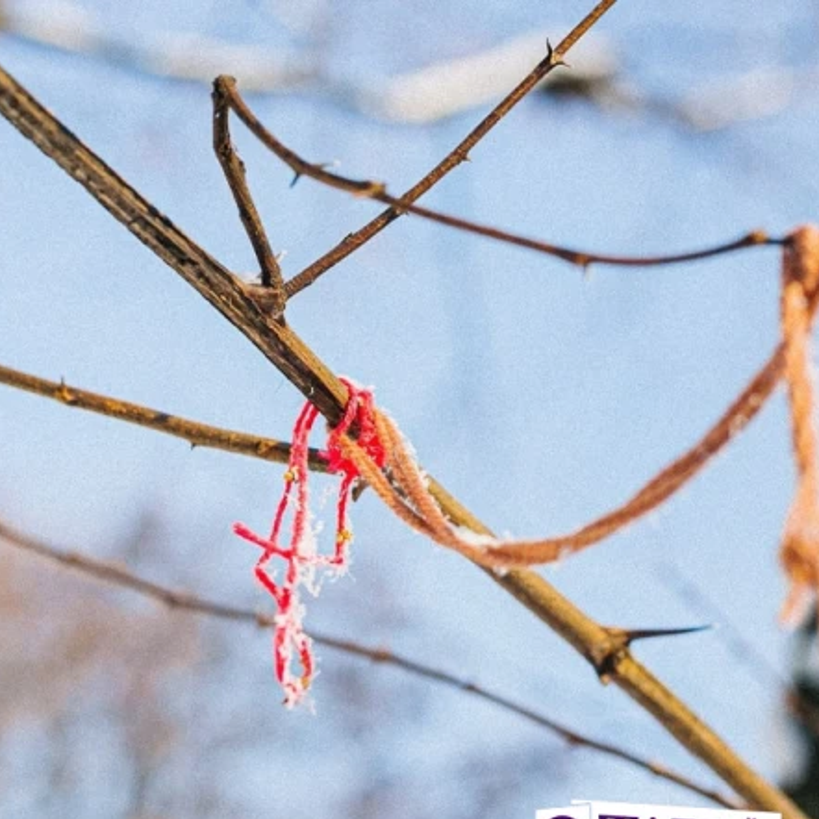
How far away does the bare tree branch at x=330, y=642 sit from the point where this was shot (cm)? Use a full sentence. The bare tree branch at x=330, y=642 sits 43.3 cm from the camera.
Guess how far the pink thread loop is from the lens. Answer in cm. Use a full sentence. The depth of the pink thread loop is 36.3 cm.
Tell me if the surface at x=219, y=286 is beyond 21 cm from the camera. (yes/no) yes
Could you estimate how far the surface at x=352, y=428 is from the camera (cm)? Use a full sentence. The camera sees the surface at x=352, y=428 at a depth of 34.0 cm.
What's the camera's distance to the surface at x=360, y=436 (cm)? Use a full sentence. The photo places the surface at x=360, y=436 at a depth of 34.0 cm.
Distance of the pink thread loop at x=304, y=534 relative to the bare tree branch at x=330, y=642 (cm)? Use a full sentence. The pink thread loop at x=304, y=534 lies at a distance from the bare tree branch at x=330, y=642 of about 8.4 cm.
